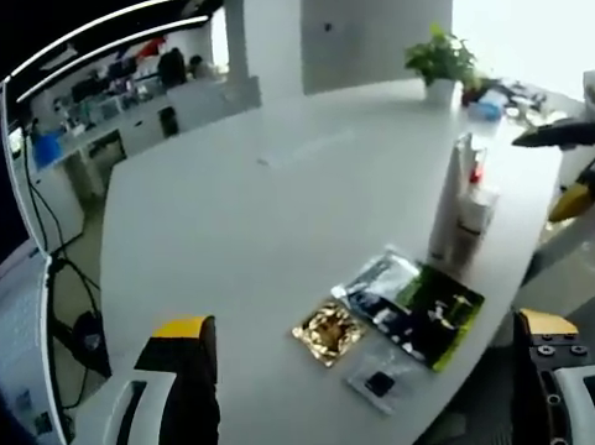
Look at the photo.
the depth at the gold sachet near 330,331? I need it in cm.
27.3 cm
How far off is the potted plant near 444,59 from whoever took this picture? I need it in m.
0.798 m
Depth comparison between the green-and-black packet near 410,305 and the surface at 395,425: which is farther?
The green-and-black packet near 410,305
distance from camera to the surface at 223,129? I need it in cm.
93.4 cm
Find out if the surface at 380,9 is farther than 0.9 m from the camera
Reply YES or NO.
YES
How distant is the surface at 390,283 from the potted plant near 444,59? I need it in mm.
1008 mm
